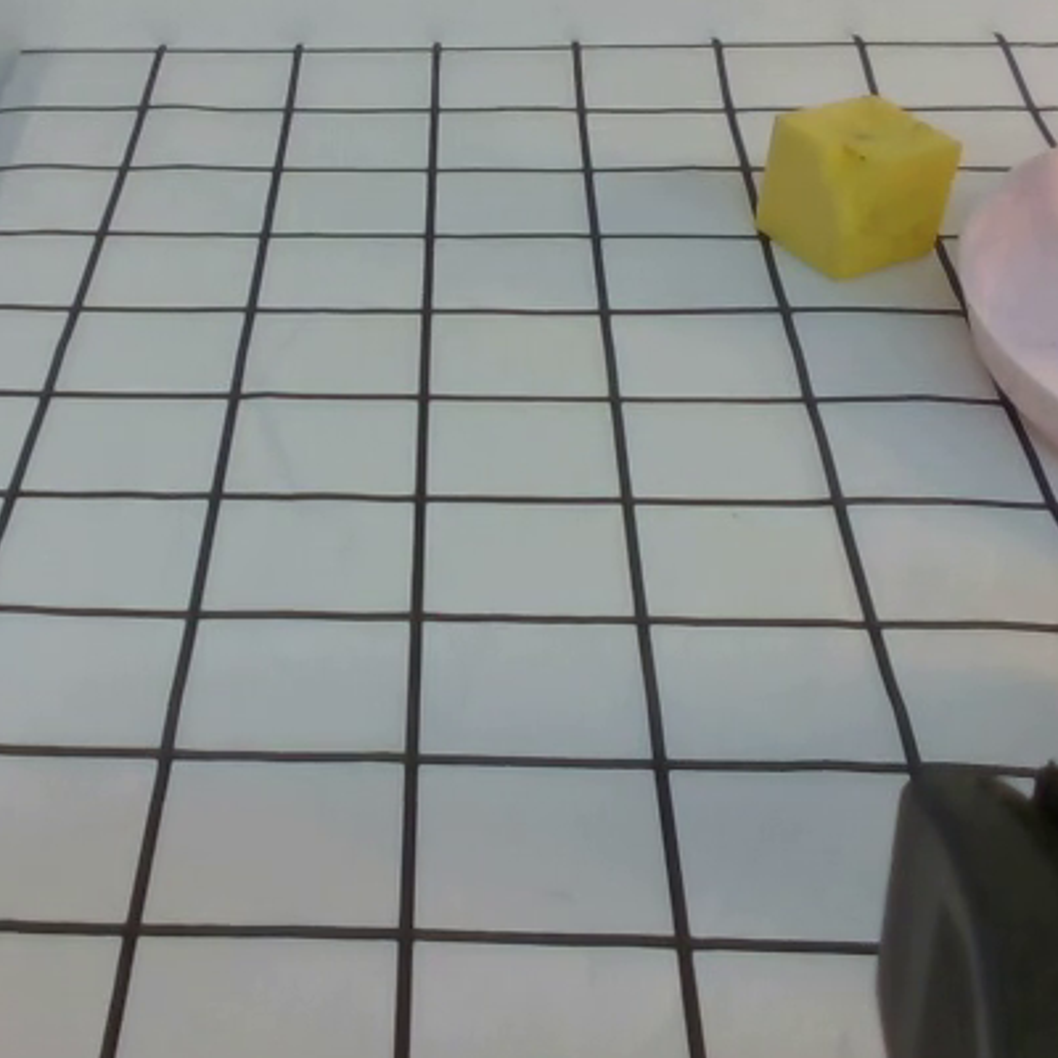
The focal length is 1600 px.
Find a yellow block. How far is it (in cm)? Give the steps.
Location: (855, 186)
Edge pixels: (829, 277), (880, 96)
Size in the image = √((880 − 829)² + (277 − 96)²) = 188 px
Real size ≈ 6.1 cm
Depth = focal length × real size / size in the image = 1600 × 6.1 / 188 = 51.9 cm
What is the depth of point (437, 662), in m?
0.396
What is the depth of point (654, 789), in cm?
36.6
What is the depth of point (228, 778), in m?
0.369
